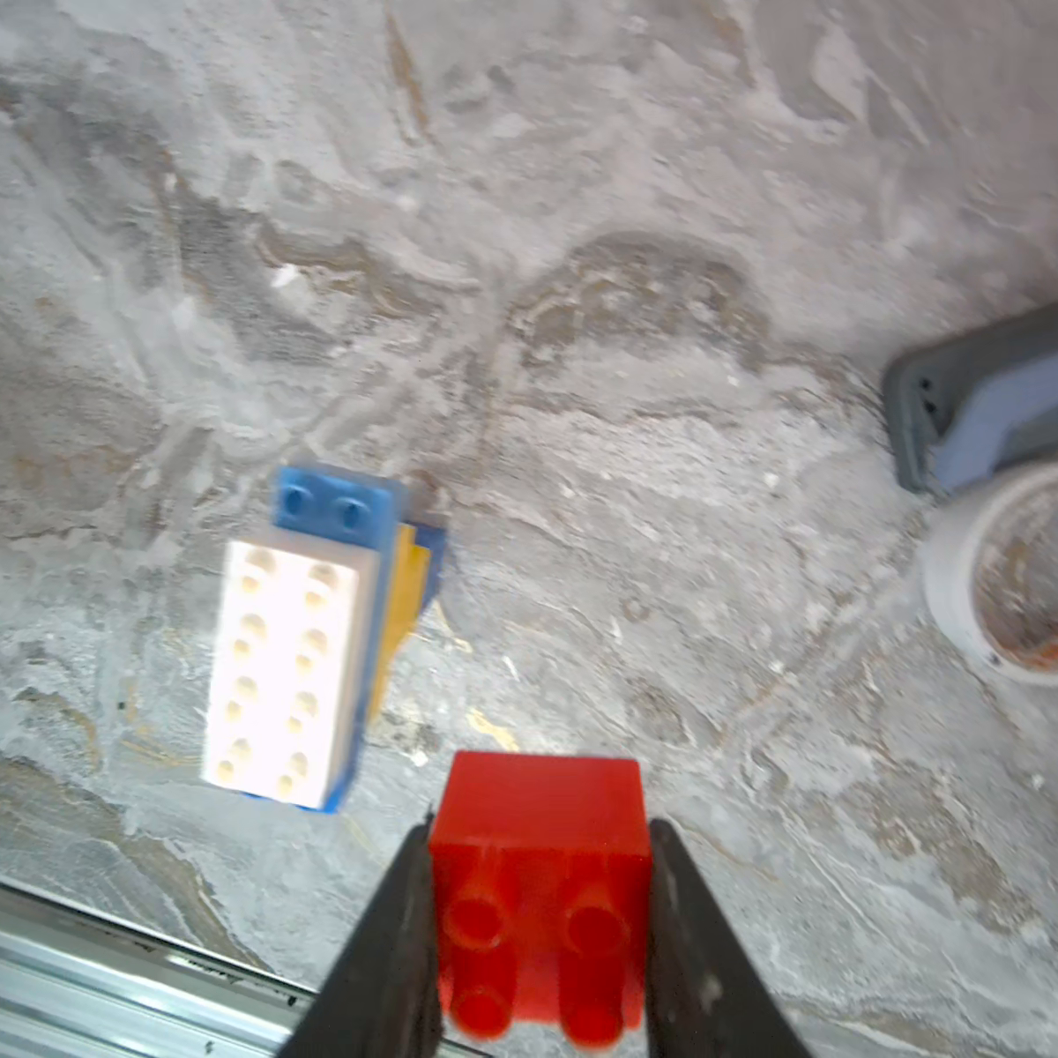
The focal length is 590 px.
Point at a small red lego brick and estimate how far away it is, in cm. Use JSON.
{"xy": [539, 835], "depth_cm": 7.9}
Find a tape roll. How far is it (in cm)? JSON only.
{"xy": [1045, 556], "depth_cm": 28.1}
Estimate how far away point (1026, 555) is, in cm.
28.1
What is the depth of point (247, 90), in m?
0.26
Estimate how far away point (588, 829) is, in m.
0.08
